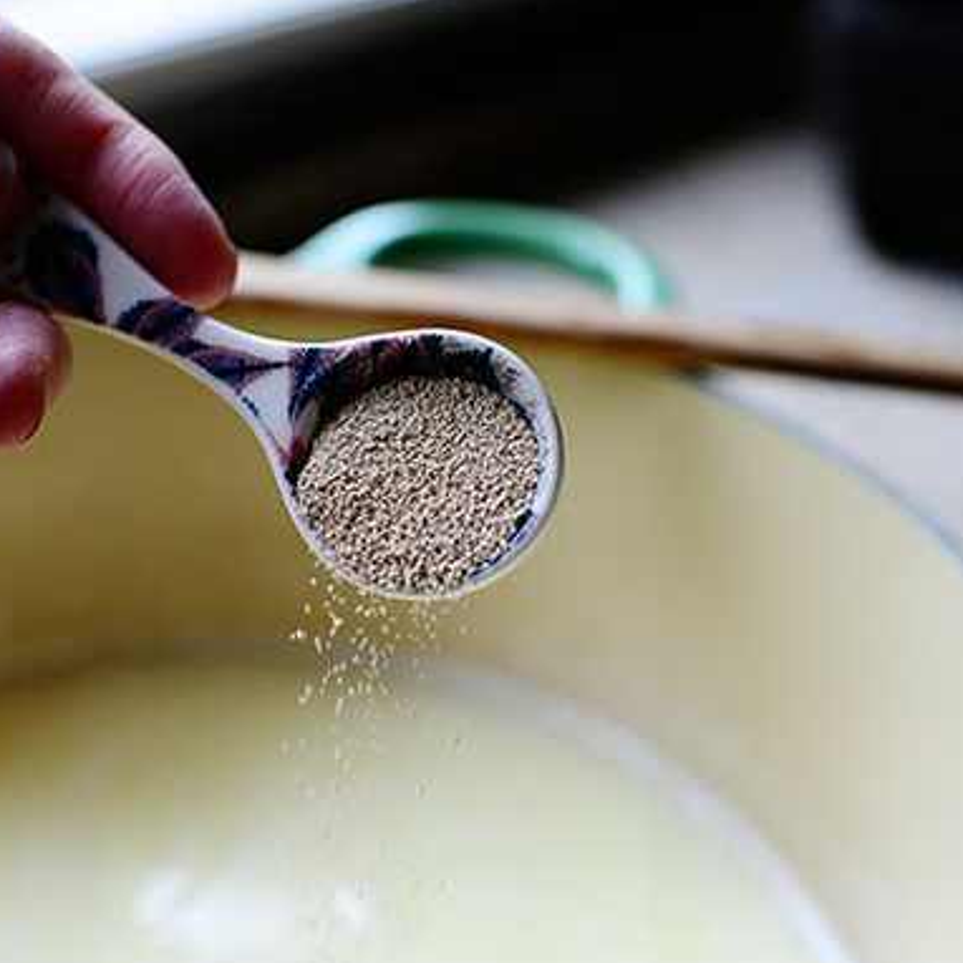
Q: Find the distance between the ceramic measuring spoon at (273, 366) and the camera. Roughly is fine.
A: 37 centimeters or so.
